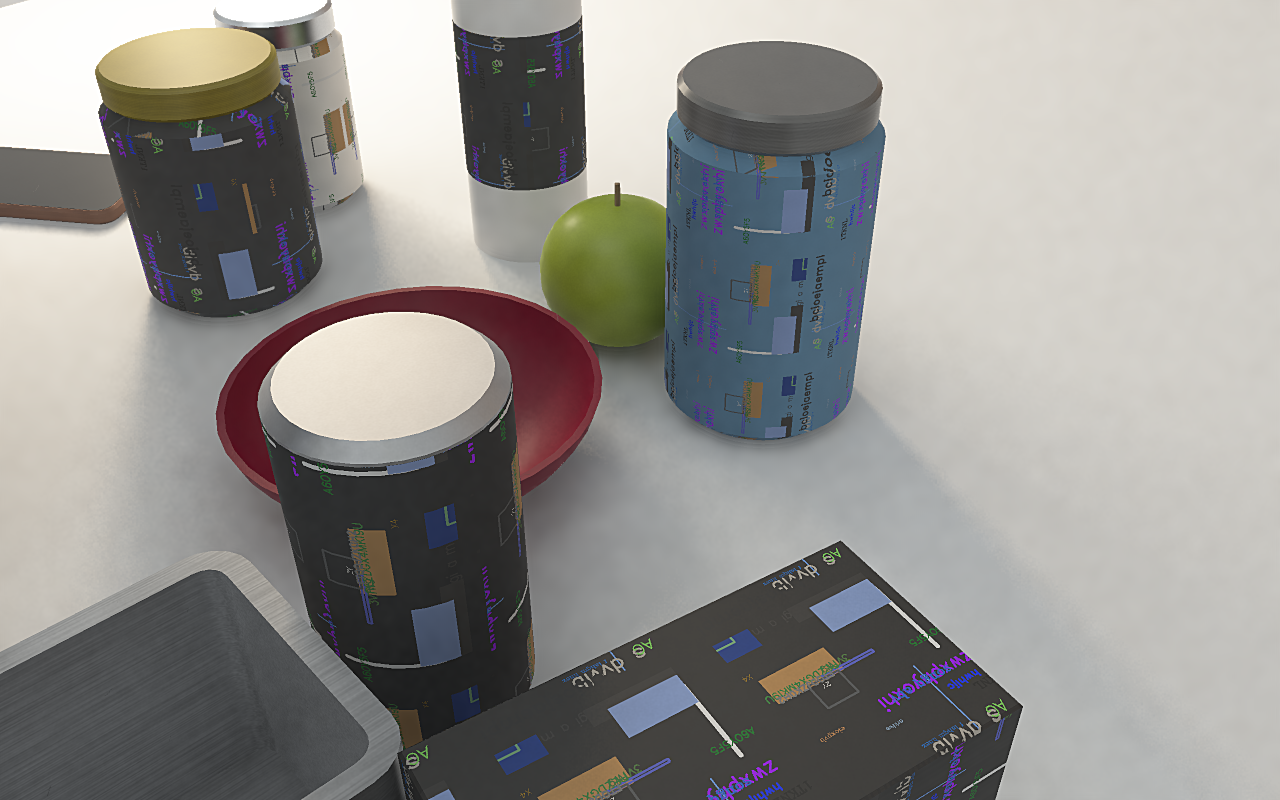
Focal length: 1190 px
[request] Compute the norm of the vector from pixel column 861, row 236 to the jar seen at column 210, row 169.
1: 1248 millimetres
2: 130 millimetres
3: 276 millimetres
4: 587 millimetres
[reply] 3: 276 millimetres
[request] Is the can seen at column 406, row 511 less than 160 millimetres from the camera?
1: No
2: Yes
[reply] 1: No
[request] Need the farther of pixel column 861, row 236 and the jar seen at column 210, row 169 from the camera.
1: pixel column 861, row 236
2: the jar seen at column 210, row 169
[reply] 2: the jar seen at column 210, row 169
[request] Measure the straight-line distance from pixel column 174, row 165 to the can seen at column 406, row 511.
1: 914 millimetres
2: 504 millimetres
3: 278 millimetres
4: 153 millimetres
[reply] 3: 278 millimetres
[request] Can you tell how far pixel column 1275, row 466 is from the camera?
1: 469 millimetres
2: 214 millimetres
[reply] 1: 469 millimetres
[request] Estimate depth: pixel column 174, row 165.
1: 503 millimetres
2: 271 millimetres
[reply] 1: 503 millimetres
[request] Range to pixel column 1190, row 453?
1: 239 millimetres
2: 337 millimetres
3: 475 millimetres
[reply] 3: 475 millimetres
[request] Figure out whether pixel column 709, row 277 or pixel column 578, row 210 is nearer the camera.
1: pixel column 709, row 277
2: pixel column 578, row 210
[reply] 1: pixel column 709, row 277
